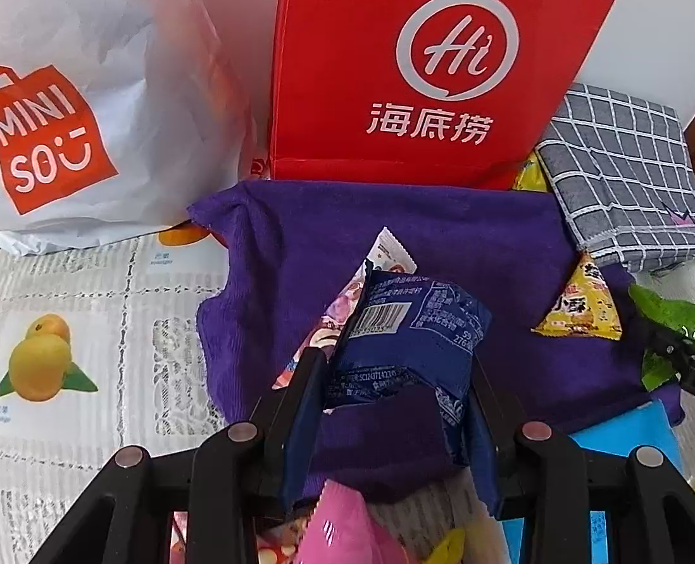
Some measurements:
Operator: Need to know the nearer one: the tablecloth at <78, 326> or the dark blue snack packet at <414, 345>.
Robot: dark blue snack packet
Operator: Is the purple cloth at <294, 250> or is the red paper bag at <433, 48> the farther one from the camera?
Robot: purple cloth
Operator: What's the z-distance of the yellow triangular packet at <582, 307> from the camera, in mm? Just the number.
Robot: 252
Operator: Distance of the point at <111, 54> from the lens, in mm? Just the number.
Robot: 140
Operator: Which has more distance from the camera: the point at <567, 94> or the point at <298, 102>?
Robot: point at <567, 94>
Operator: What's the camera's distance to the point at <206, 221>, in mm? Just the number.
Robot: 255
Operator: What distance is the point at <566, 470> from the camera at, in mm? Just the number.
Robot: 58
Operator: What is the depth value of the point at <356, 174>, in mm? Just the number.
Robot: 294
